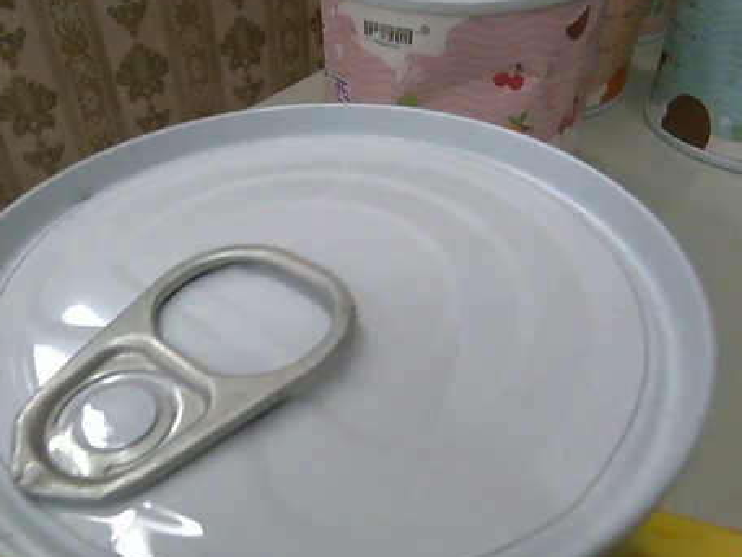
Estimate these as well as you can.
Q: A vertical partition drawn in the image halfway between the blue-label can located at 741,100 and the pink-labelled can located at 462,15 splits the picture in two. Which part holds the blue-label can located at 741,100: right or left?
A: right
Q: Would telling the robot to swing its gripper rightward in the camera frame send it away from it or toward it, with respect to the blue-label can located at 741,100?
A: toward it
